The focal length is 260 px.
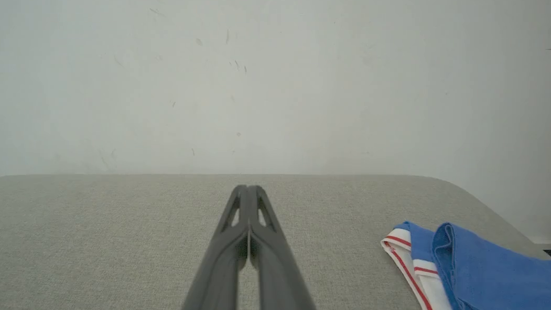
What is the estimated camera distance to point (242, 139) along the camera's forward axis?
64.4cm

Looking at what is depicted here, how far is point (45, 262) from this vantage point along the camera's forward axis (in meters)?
0.273

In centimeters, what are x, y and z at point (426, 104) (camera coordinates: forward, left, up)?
(60.3, -33.3, 11.3)

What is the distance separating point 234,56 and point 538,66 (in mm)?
640

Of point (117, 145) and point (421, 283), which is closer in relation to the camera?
point (421, 283)

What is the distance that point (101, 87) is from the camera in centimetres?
58.9

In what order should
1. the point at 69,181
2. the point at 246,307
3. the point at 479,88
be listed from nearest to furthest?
the point at 246,307, the point at 69,181, the point at 479,88

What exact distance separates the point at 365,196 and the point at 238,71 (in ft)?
1.212

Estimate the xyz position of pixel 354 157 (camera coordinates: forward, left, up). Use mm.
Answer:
(661, -194, -6)

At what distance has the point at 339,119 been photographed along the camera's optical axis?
2.032 feet

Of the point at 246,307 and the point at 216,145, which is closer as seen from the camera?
the point at 246,307

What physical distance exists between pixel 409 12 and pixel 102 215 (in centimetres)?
65.8

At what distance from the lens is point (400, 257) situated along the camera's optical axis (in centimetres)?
29.7

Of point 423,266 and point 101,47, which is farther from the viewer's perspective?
point 101,47

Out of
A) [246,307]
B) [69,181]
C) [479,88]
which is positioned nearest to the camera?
[246,307]

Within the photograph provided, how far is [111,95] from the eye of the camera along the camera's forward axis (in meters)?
0.596

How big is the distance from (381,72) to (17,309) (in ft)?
2.242

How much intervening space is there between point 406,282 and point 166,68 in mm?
585

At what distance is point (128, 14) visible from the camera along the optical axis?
0.522 meters

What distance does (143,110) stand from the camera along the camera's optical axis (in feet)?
2.014

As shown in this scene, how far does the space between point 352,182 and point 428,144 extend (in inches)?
11.33

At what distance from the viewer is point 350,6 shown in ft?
1.710

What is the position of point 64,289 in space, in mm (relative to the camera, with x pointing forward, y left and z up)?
(244, 222, -142)
